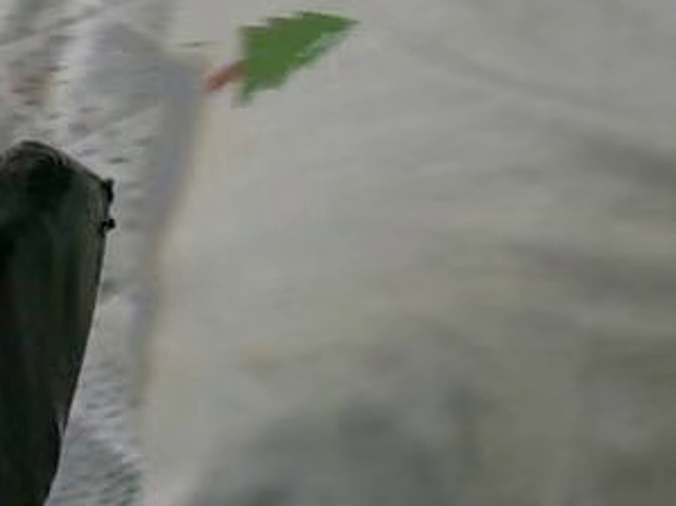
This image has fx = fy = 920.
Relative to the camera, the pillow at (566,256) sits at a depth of 242 millimetres.
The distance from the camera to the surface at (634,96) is 253 millimetres.
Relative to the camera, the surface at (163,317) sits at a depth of 289 millimetres.
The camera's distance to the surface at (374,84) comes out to 281 millimetres.
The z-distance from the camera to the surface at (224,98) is 315 millimetres.
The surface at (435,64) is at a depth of 277 millimetres.
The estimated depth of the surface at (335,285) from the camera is 257 millimetres.
